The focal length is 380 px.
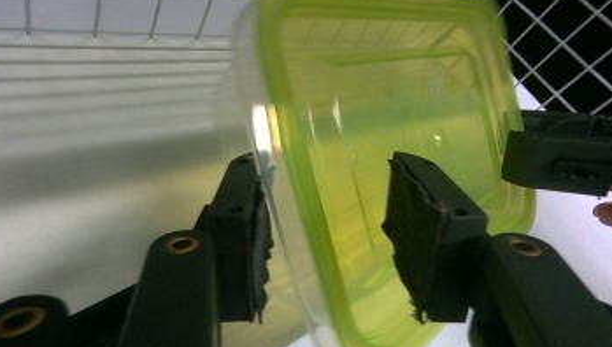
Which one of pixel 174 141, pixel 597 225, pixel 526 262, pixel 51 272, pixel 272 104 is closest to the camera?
pixel 526 262

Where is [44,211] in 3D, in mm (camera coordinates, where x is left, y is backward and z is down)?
(84, -119, 12)

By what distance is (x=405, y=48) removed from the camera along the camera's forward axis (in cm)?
18.0

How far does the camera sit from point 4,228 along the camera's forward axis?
11.1cm

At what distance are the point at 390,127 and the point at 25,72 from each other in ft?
0.491

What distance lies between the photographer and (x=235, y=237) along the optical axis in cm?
7.5

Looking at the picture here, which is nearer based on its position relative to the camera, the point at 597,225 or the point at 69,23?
the point at 69,23

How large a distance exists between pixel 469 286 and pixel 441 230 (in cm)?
1.3

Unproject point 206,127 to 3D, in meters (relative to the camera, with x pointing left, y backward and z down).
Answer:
(0.045, -0.170, -0.021)

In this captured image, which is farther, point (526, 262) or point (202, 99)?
point (202, 99)

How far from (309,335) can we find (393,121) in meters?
0.097

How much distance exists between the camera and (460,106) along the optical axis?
19.3 cm

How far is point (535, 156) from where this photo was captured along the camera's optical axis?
0.174 meters

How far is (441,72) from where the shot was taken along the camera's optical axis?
7.49 inches

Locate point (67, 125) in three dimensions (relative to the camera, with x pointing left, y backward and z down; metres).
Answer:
(0.089, -0.139, -0.018)

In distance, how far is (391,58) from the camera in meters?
0.176

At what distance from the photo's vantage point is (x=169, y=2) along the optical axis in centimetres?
18.1

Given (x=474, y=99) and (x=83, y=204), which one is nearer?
(x=83, y=204)

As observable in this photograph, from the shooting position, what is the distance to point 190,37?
0.659ft

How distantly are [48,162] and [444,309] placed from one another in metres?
0.132

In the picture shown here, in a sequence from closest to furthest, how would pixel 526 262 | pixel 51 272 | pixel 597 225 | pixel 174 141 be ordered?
1. pixel 526 262
2. pixel 51 272
3. pixel 174 141
4. pixel 597 225

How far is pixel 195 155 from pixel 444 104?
12.2 centimetres

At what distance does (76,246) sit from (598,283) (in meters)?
0.330
